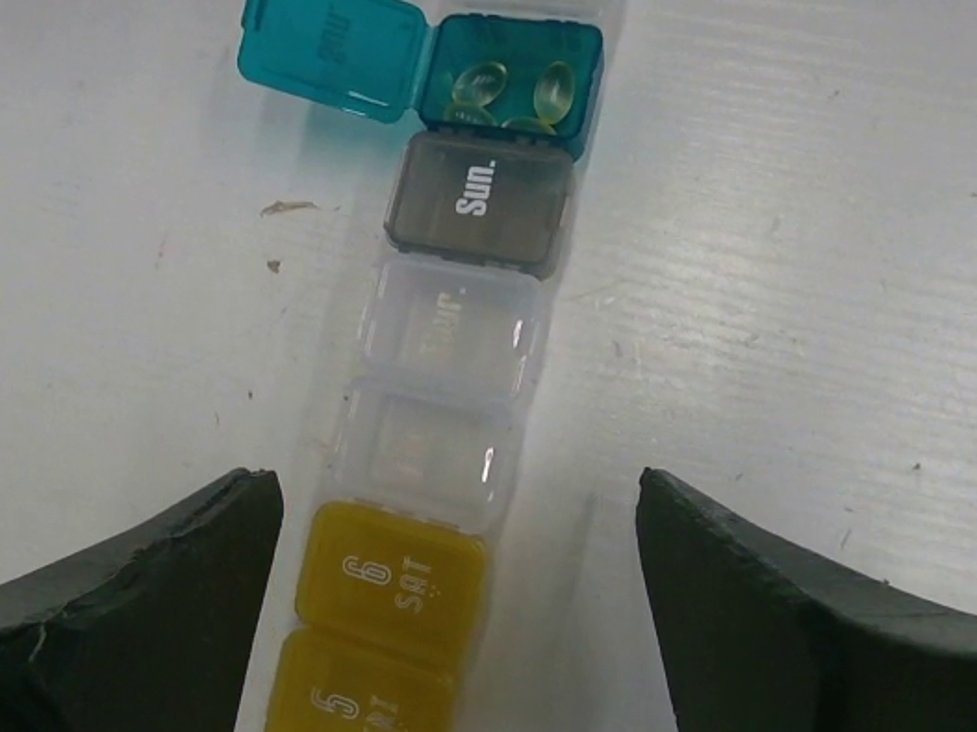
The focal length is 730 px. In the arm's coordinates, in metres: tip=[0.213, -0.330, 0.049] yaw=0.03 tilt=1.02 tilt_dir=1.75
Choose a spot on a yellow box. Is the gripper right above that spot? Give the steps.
Yellow box: pixel (355, 712)
Where the gripper would land: (463, 488)
Offset right in the picture ≈ -0.023 m
Offset up in the picture ≈ -0.047 m
Picture right, in the arm's axes = (cos(yaw), sin(yaw)) = (cos(0.03), sin(0.03)) = (1.000, 0.030)
Picture up, in the arm's axes = (-sin(yaw), cos(yaw)) = (-0.030, 1.000)
Move = offset right × picture right + offset up × picture up = -0.023 × (1.000, 0.030) + (-0.047) × (-0.030, 1.000) = (-0.022, -0.048) m
New position = tip + move = (0.213, -0.330) + (-0.022, -0.048) = (0.191, -0.378) m
Distance to move = √((-0.022)² + (-0.048)²) = 0.053 m
Lined up (within 0.02 m)? 0.053 ≥ 0.02, so no
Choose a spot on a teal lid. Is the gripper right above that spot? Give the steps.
Teal lid: pixel (330, 41)
Where the gripper would land: (463, 488)
Offset right in the picture ≈ -0.027 m
Offset up in the picture ≈ 0.100 m
Picture right, in the arm's axes = (cos(yaw), sin(yaw)) = (cos(0.03), sin(0.03)) = (1.000, 0.030)
Picture up, in the arm's axes = (-sin(yaw), cos(yaw)) = (-0.030, 1.000)
Move = offset right × picture right + offset up × picture up = -0.027 × (1.000, 0.030) + 0.100 × (-0.030, 1.000) = (-0.030, 0.099) m
New position = tip + move = (0.213, -0.330) + (-0.030, 0.099) = (0.183, -0.231) m
Distance to move = √((-0.030)² + 0.099²) = 0.103 m
Lined up (within 0.02 m)? 0.103 ≥ 0.02, so no
